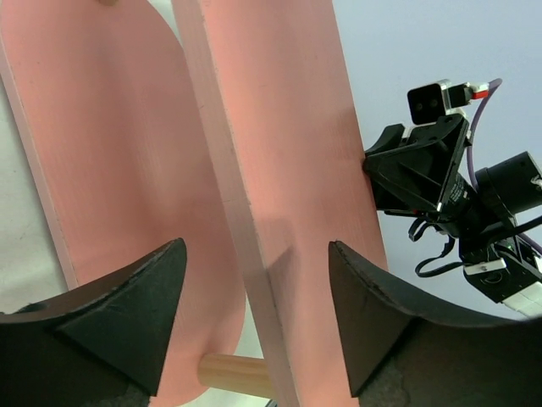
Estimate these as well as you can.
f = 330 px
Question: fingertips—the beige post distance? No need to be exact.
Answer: Approximately 19 cm.

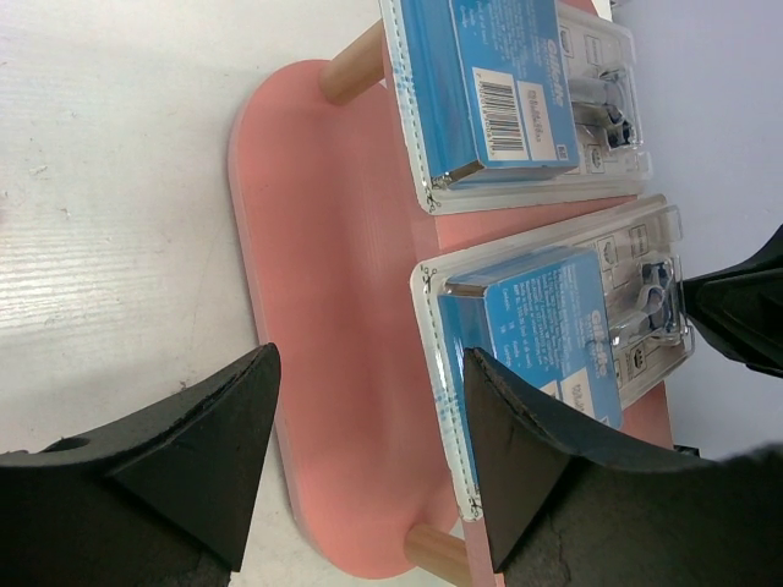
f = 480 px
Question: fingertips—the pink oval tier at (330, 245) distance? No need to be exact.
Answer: Approximately 21 cm.

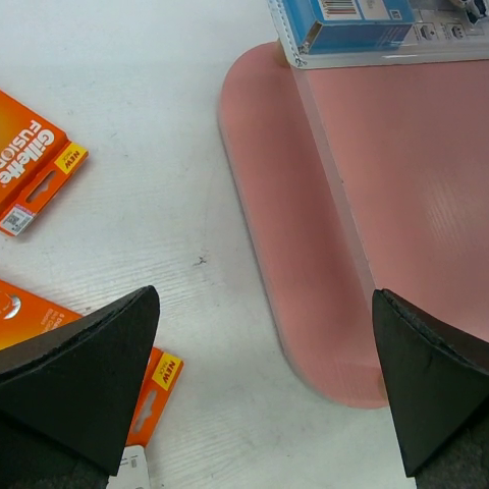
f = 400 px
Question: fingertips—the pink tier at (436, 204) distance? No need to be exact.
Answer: Approximately 15 cm.

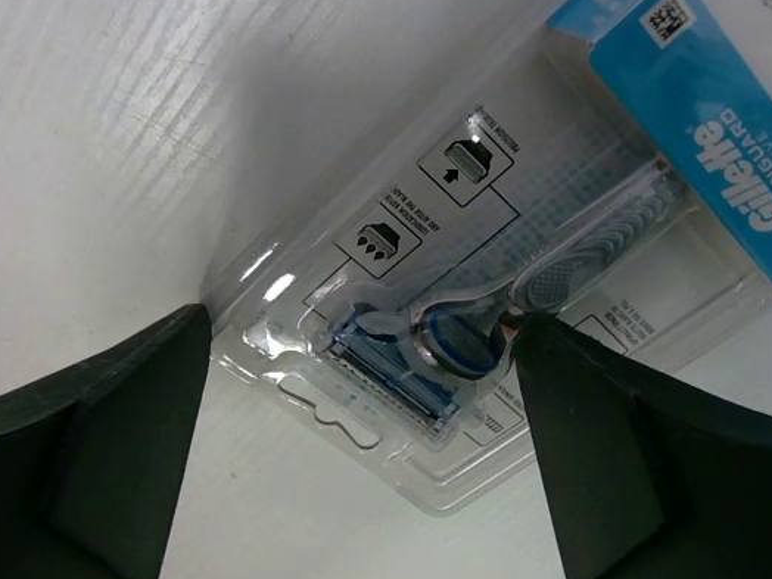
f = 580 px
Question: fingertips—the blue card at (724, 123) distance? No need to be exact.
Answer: Approximately 9 cm.

